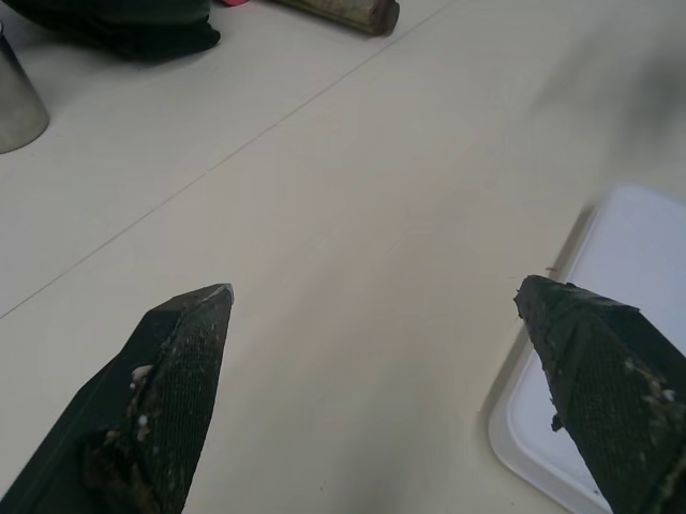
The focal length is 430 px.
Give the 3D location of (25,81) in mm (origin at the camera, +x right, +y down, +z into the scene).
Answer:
(-244, -137, 322)

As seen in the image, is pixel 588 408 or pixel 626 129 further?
pixel 626 129

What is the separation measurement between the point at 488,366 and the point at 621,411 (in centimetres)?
16.6

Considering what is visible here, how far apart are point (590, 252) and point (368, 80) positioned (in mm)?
241

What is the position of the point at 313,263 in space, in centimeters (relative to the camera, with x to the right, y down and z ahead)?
(-1.8, 0.3, 26.5)

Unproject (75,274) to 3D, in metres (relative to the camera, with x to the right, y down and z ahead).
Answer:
(-0.168, 0.010, 0.264)

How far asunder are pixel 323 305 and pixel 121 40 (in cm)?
29.6

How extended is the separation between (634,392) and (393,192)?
24.7cm

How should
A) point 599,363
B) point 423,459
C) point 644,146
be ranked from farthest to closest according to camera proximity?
point 644,146, point 423,459, point 599,363

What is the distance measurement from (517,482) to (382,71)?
350 millimetres

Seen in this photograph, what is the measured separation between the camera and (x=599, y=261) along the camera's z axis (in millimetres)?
262

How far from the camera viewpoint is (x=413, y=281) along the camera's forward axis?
0.256 meters

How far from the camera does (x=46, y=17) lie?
342 millimetres

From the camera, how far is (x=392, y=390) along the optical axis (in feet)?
0.710

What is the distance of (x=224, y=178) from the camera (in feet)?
1.029

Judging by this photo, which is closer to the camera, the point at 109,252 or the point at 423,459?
the point at 423,459

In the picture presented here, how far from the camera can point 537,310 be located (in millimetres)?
95

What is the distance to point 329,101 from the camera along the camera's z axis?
0.369 metres

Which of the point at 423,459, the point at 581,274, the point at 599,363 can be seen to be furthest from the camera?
the point at 581,274

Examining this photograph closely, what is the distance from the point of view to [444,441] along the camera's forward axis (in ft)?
0.666

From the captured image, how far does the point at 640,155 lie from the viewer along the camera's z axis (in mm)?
325

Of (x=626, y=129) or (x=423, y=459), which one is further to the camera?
(x=626, y=129)

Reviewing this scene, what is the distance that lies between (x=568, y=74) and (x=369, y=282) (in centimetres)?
30.7
